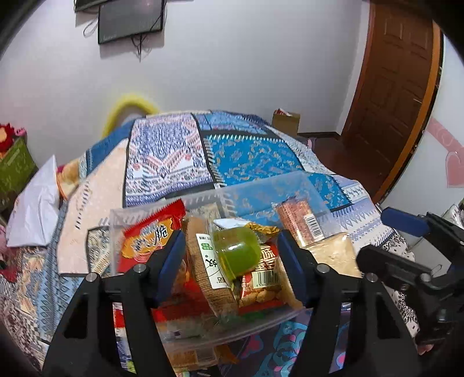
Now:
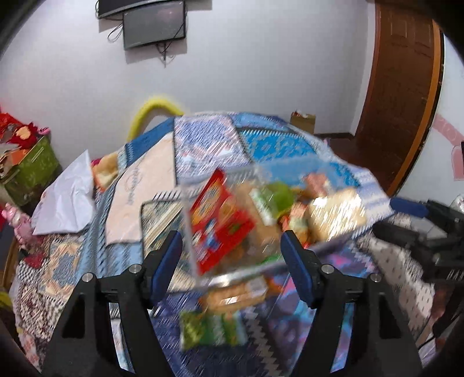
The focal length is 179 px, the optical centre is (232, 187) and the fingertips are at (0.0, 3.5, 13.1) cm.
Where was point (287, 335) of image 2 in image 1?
out of view
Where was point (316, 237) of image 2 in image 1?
[287, 298]
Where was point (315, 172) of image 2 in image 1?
[294, 199]
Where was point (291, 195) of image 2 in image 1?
[257, 240]
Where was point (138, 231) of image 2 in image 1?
[85, 261]
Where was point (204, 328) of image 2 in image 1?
out of view
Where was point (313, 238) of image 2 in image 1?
[283, 299]
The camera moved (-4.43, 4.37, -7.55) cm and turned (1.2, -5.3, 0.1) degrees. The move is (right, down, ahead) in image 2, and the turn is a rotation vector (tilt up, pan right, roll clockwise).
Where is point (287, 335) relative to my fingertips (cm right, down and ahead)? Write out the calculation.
In image 1: out of view, so can't triangulate
Depth ~ 15.7 cm
Right of the camera ~ 6.8 cm
Down from the camera ~ 18.4 cm
From the fingertips = (right, down, depth) - fingertips = (6.8, 18.4, 15.7) - (0.0, 3.5, 13.1) = (6.8, 14.9, 2.6) cm
Between the fingers? no
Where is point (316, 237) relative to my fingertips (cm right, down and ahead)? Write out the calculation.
In image 1: (287, 298)
Lens distortion: too large to triangulate
Depth ~ 20.4 cm
Right of the camera ~ 10.7 cm
Down from the camera ~ 6.4 cm
From the fingertips = (right, down, depth) - fingertips = (10.7, 6.4, 20.4) - (0.0, 3.5, 13.1) = (10.7, 2.9, 7.3) cm
Between the fingers? no
